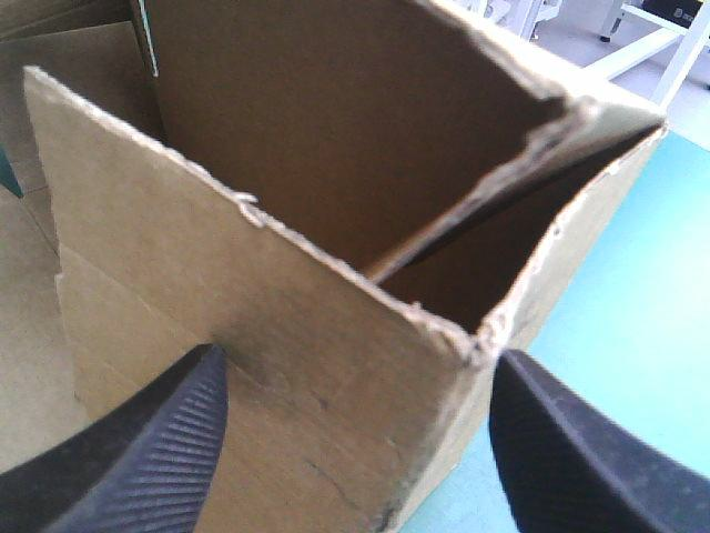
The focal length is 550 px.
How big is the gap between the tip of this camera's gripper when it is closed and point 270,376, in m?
0.021

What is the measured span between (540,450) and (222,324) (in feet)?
0.241

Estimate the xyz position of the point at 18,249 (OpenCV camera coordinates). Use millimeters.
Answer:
(-184, 5, 303)

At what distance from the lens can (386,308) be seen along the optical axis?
3.78 inches

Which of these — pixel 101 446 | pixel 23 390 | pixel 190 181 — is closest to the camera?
pixel 101 446

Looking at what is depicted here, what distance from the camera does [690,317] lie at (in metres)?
0.355

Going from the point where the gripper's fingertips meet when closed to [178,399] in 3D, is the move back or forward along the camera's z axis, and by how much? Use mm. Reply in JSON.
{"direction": "back", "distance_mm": 29}

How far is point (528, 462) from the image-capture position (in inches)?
3.93

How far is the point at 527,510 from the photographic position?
0.101 metres

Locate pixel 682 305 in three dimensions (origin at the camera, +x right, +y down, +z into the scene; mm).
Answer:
(215, 43, 361)

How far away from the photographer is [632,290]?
364 millimetres

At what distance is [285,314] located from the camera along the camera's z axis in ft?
0.373

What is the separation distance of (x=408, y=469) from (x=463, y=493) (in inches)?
6.36

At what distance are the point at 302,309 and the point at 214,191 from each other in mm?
29

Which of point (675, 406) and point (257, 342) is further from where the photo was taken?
point (675, 406)

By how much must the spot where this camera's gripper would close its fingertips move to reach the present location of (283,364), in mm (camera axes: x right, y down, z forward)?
(-17, -5, 0)

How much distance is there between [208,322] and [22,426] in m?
0.166

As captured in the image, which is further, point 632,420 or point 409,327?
point 632,420

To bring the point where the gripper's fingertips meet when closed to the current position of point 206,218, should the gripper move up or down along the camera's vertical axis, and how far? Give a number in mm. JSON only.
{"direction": "up", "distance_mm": 37}

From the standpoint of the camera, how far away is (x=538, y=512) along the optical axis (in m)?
0.095

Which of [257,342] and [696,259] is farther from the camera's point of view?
[696,259]

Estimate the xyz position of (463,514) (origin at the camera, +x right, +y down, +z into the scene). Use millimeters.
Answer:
(49, 123, 248)

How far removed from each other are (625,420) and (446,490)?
0.362ft

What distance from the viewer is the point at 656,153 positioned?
0.495 meters

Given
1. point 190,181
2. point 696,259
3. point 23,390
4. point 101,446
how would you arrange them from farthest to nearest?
point 696,259 → point 23,390 → point 190,181 → point 101,446

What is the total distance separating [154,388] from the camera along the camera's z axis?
0.096 m
